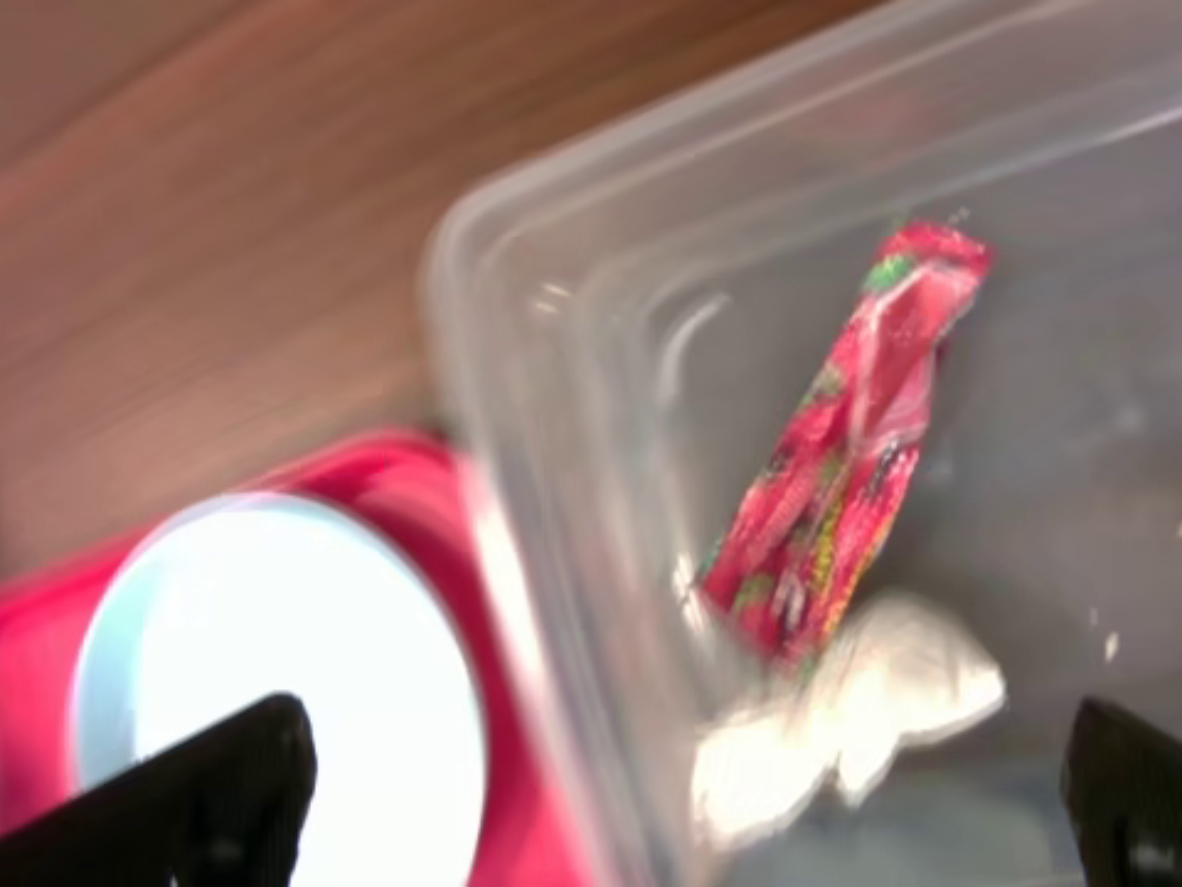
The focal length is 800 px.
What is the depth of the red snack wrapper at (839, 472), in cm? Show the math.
Actual size: about 13.4 cm
Edge pixels: (749, 636), (968, 239)
Size in the image = sqrt((968 - 749)^2 + (636 - 239)^2) = 453 px
Distance from the camera = focal length * actual size / size in the image = 800 * 13.4 / 453 = 23.7 cm
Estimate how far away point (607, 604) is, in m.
0.278
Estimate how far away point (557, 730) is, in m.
0.175
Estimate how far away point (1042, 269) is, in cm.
24.2
